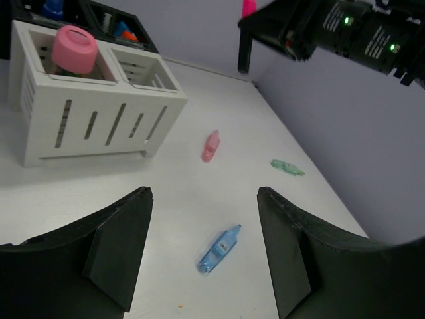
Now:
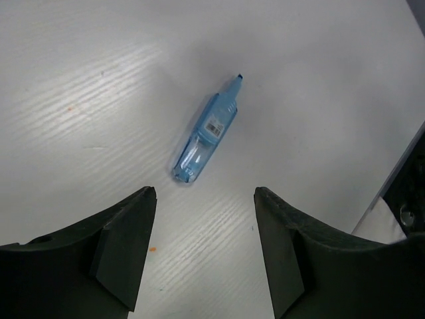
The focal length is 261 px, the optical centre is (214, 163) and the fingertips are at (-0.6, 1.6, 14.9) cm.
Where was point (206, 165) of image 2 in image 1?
[217, 265]
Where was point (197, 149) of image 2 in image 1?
[213, 256]
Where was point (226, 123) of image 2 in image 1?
[230, 246]
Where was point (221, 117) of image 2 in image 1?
[228, 242]
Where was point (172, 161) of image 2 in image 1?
[198, 259]
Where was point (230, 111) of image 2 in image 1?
[233, 240]
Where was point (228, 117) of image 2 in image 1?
[232, 243]
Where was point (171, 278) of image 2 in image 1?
out of view
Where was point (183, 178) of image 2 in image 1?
[203, 269]
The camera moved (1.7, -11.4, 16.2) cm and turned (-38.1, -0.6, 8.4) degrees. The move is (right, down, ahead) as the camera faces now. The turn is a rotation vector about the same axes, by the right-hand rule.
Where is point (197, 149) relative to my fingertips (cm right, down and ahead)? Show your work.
Same point in image 1: (213, 256)
Lens distortion: small
Corrected for the turn = (213, 256) rotated by (38.1, 0.6, -8.4) degrees = (216, 75)
Shift in y = 75 - 149 = -74 px
Pixels from centre = 75 - 163 = -88 px
Depth = (focal length * move down - pixels from centre * move ahead) / shift = (261 * (-11.4) - (-88) * 16.2) / (-74) = (-2975.4 - (-1425.6)) / (-74) = -1549.8 / (-74) = 20.9 cm
Right of the camera = (x - centre x) * depth / focal length = (197 - 214) * 20.9 / 261 = -1.4 cm
Down from the camera = (y - centre y) * depth / focal length = (149 - 163) * 20.9 / 261 = -1.1 cm
From the fingertips = (right, down, depth) - fingertips = (-1.4, -1.1, 20.9) - (-0.6, 1.6, 14.9) = (-0.8, -2.7, 6.0) cm
Between the fingers? no
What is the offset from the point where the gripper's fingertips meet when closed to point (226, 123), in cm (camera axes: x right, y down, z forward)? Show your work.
Same point in image 1: (230, 246)
Lens distortion: small
Corrected for the turn = (230, 246) rotated by (38.1, 0.6, -8.4) degrees = (232, 63)
Shift in y = 63 - 123 = -60 px
Pixels from centre = 63 - 163 = -100 px
Depth = (focal length * move down - pixels from centre * move ahead) / shift = (261 * (-11.4) - (-100) * 16.2) / (-60) = (-2975.4 - (-1620)) / (-60) = -1355.4 / (-60) = 22.6 cm
Right of the camera = (x - centre x) * depth / focal length = (226 - 214) * 22.6 / 261 = 1.0 cm
Down from the camera = (y - centre y) * depth / focal length = (123 - 163) * 22.6 / 261 = -3.5 cm
From the fingertips = (right, down, depth) - fingertips = (1.0, -3.5, 22.6) - (-0.6, 1.6, 14.9) = (1.6, -5.1, 7.7) cm
Between the fingers? no
